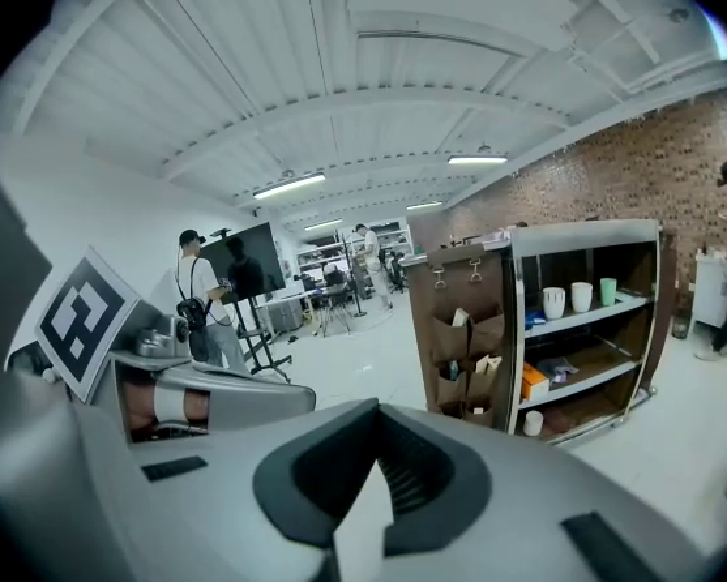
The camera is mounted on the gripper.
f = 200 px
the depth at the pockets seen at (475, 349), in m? 0.52
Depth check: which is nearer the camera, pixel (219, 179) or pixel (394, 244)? pixel (219, 179)
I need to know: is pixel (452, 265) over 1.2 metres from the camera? no
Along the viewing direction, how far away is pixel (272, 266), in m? 1.95
